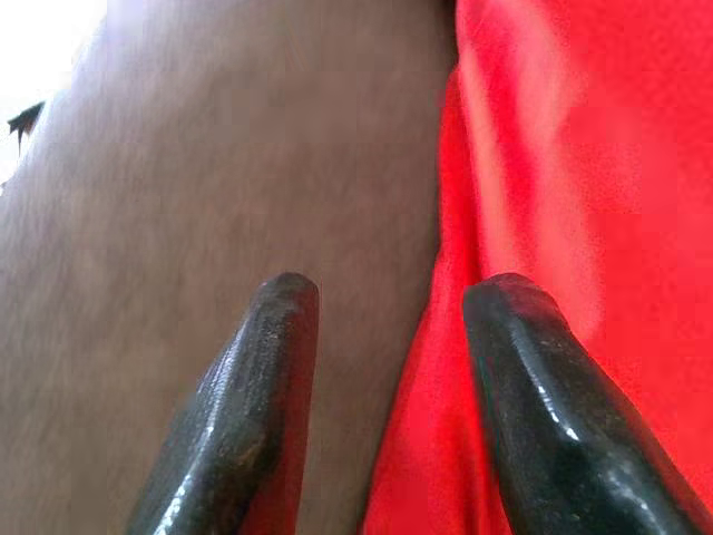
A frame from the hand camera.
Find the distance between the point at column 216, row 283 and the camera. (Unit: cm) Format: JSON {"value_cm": 17.8}
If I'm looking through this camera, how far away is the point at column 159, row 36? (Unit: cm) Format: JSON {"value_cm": 24.1}
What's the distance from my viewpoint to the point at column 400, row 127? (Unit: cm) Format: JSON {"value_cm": 21.9}
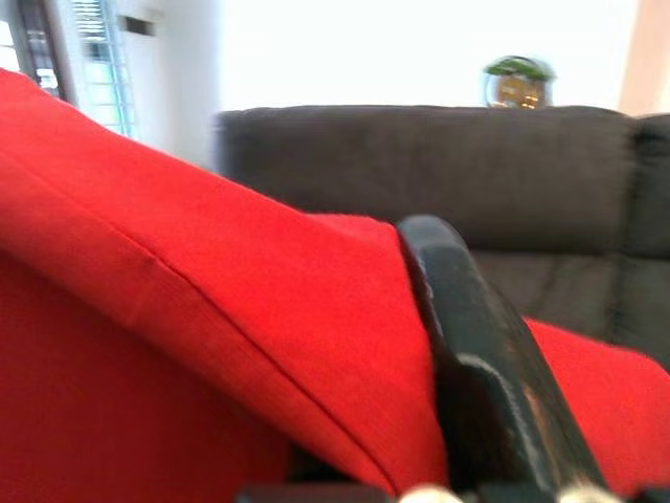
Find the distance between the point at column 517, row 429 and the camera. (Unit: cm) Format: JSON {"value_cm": 6.1}
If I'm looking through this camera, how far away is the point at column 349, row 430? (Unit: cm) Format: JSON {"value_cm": 6.3}
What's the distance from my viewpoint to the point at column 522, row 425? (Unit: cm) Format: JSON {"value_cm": 6.1}
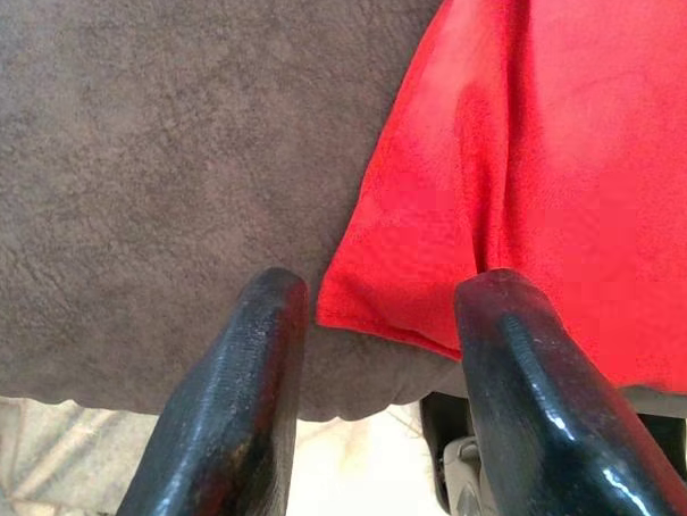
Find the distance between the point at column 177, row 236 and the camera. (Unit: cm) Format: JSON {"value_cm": 12.4}
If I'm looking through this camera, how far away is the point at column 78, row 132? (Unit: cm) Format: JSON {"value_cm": 12.6}
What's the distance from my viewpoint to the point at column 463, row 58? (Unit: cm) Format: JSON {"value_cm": 11.2}
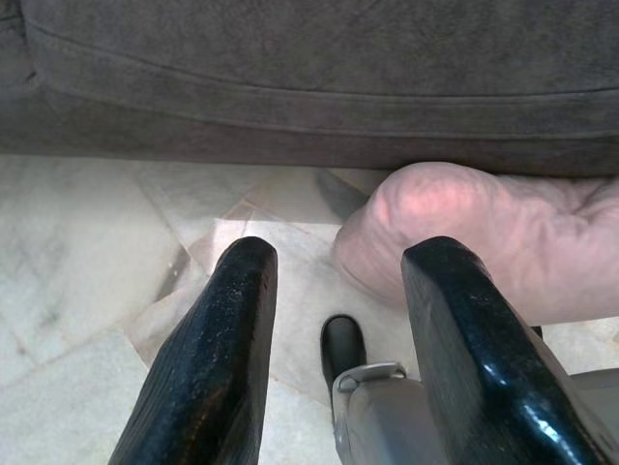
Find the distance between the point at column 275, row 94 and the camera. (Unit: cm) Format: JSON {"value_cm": 27.8}
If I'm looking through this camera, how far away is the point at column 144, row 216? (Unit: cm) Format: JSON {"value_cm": 68.2}
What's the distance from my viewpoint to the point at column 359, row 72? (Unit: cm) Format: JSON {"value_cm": 26.1}
